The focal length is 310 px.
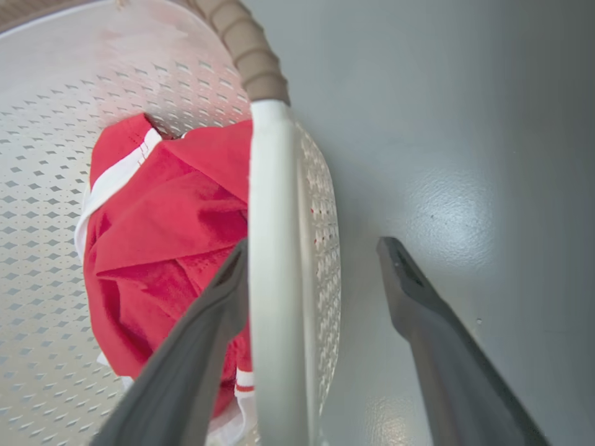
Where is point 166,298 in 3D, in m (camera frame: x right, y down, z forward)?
(-0.067, 0.039, 0.157)

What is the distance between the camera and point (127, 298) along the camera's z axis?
16.6cm

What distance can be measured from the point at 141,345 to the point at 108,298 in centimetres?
3.2

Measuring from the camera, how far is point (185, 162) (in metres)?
0.163

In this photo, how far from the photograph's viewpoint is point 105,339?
17.0 cm

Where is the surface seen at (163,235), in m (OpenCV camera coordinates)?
(-0.067, 0.006, 0.154)

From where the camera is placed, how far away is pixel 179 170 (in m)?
0.168

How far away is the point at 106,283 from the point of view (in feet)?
0.562

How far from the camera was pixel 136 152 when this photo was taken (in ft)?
0.605

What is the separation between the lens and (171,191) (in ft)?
0.513

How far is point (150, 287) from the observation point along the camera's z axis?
0.159 meters

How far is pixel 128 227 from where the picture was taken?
0.515ft

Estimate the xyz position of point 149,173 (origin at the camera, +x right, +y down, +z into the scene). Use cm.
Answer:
(-8.4, -2.8, 17.3)

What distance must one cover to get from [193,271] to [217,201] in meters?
0.037

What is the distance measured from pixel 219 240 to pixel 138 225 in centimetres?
4.4
